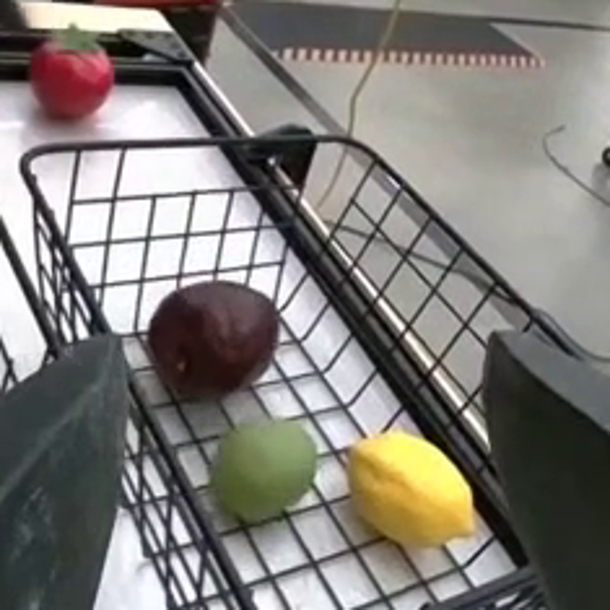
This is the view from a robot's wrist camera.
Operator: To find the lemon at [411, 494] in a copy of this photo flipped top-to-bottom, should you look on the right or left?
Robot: right
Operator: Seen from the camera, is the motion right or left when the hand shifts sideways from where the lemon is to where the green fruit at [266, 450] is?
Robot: left
